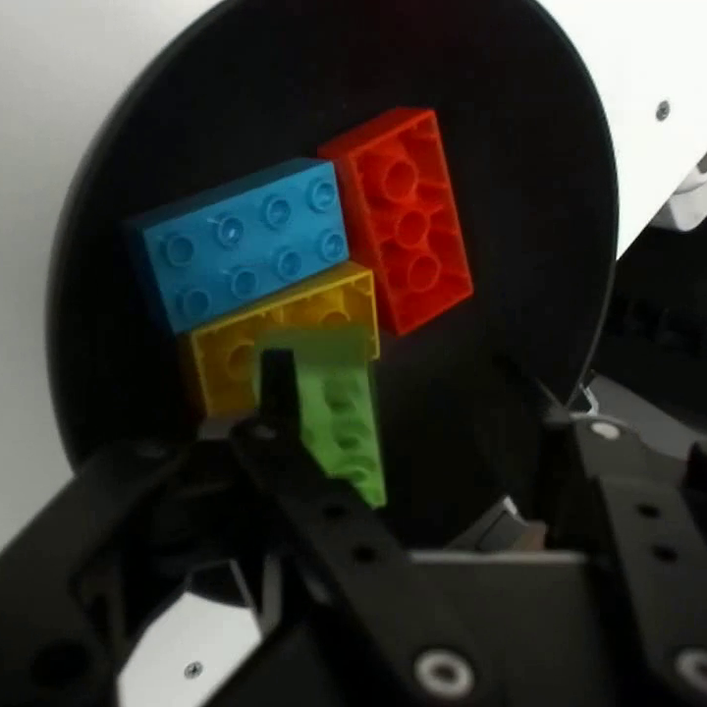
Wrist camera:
To make the centring error on the yellow block located at (x=226, y=371) worse, should the camera be rotated right or left?
Answer: right
Picture a shutter sliding down over the image from the top. Which gets covered first: the blue block located at (x=244, y=245) or the yellow block located at (x=226, y=371)?
Answer: the blue block
Cutting a strip off one side of this photo to lose the red block located at (x=411, y=222) but keep the blue block located at (x=244, y=245), which side should I cut, left or right?
Answer: right
Which direction, left or right, would the green block located at (x=352, y=422) need to go to end up on the other side of the blue block located at (x=244, y=245) as seen by the camera?
Answer: left
If the green block located at (x=352, y=422) were pushed straight away from the yellow block located at (x=226, y=371), which way would it move from the camera's view, left or right?
Answer: right
